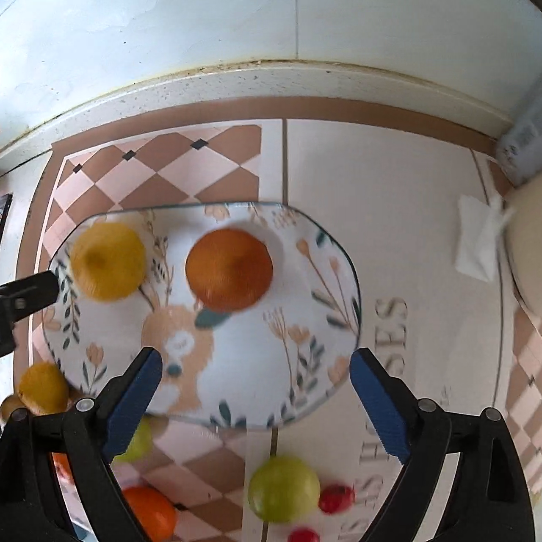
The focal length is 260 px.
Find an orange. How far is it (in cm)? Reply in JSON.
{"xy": [229, 269], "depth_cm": 14.5}
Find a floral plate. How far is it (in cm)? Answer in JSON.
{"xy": [311, 313], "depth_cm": 18.3}
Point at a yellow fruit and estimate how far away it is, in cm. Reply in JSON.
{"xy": [108, 260], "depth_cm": 15.1}
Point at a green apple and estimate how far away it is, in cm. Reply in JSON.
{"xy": [283, 487], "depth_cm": 13.4}
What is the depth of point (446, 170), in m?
0.198
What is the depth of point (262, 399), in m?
0.172
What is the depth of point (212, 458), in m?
0.182
